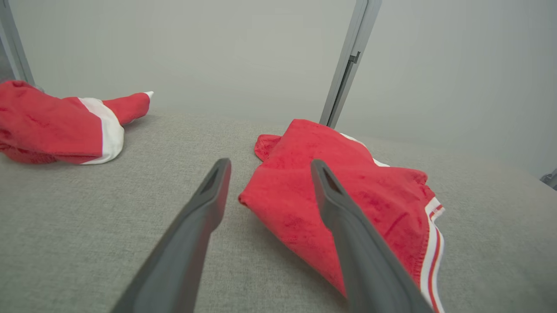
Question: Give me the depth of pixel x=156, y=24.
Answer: ~578 millimeters

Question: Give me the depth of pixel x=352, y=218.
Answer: ~72 millimeters

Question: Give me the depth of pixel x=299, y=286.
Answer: ~173 millimeters

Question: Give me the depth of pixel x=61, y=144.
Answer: ~224 millimeters

